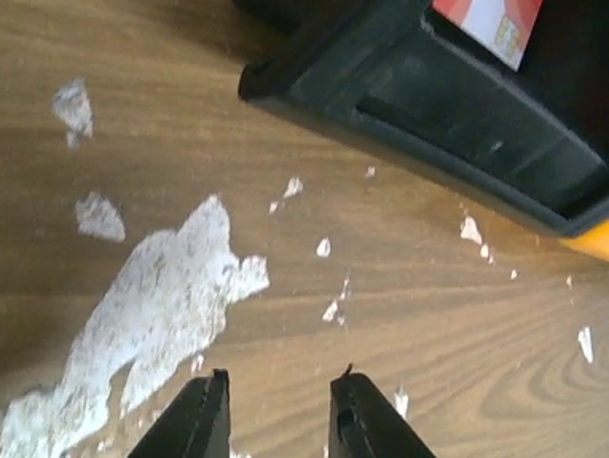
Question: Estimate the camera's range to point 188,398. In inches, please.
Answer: Depth: 3.3 inches.

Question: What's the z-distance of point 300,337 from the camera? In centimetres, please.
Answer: 14.7 centimetres from the camera.

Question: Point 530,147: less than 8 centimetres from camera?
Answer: no

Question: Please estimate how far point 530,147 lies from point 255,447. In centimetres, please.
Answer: They're about 8.6 centimetres apart.

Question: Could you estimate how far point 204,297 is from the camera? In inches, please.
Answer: Around 5.0 inches.

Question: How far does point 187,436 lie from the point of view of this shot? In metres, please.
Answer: The depth is 0.074 metres.

